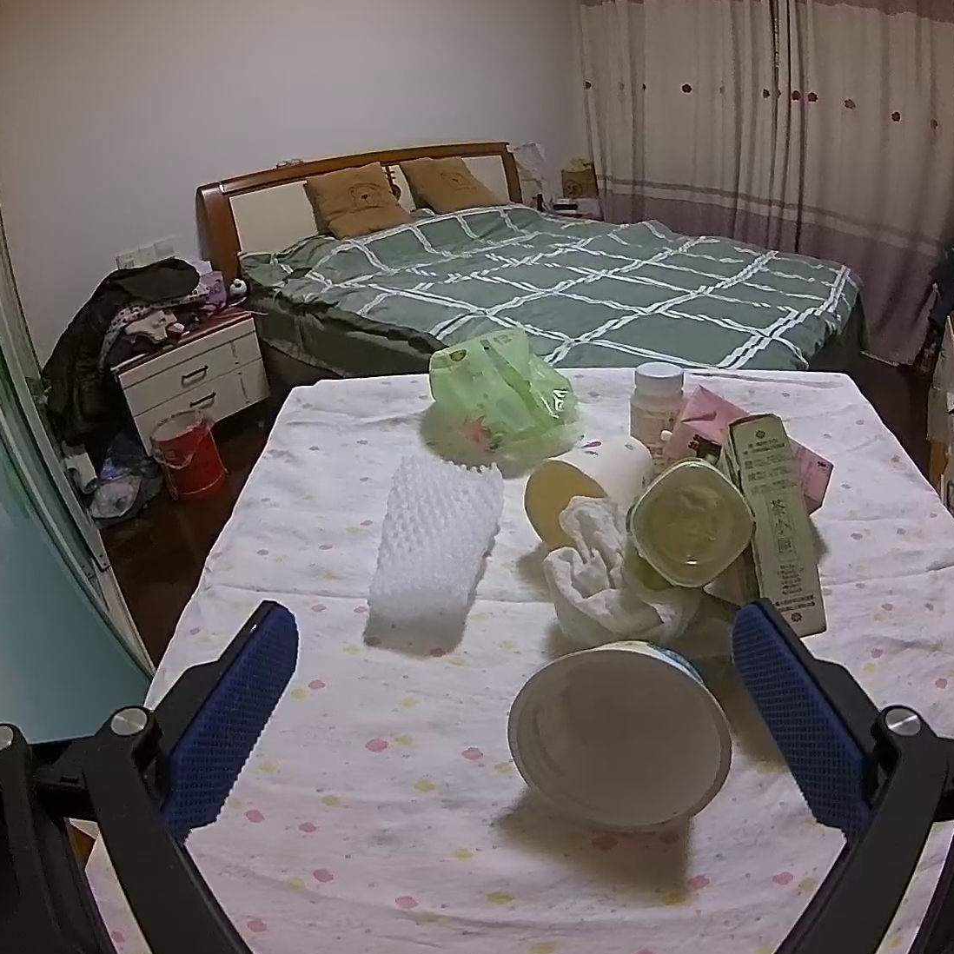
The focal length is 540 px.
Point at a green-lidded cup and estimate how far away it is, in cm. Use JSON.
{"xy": [692, 524], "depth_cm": 22.3}
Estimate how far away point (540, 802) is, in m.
0.214
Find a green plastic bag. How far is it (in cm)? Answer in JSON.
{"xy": [500, 398], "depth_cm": 45.6}
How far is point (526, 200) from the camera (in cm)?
322.5
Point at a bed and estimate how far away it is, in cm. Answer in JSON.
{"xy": [566, 281], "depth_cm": 163.0}
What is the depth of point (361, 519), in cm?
40.2
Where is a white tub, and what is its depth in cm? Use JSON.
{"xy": [622, 745], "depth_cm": 22.0}
